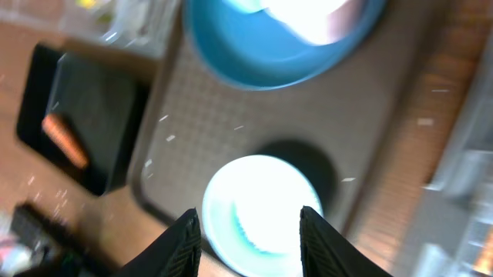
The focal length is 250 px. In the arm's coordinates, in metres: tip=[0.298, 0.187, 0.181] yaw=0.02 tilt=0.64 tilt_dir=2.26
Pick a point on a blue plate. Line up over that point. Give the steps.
Blue plate: at (257, 57)
Spot straight below the gripper: (319, 180)
Offset right in the picture ≈ -0.067 m
Offset up in the picture ≈ 0.141 m
Picture right, in the arm's axes = (cos(yaw), sin(yaw)) = (cos(0.02), sin(0.02)) = (1.000, 0.020)
Picture up, in the arm's axes = (-sin(yaw), cos(yaw)) = (-0.020, 1.000)
Move = offset right · picture right + offset up · picture up = -0.067 · (1.000, 0.020) + 0.141 · (-0.020, 1.000) = (-0.070, 0.140) m
Target = tip + move = (0.298, 0.187) + (-0.070, 0.140) = (0.228, 0.327) m
Distance to move = √((-0.070)² + 0.140²) = 0.157 m
Lined up already (within 0.02 m)? 0.157 ≥ 0.02, so no
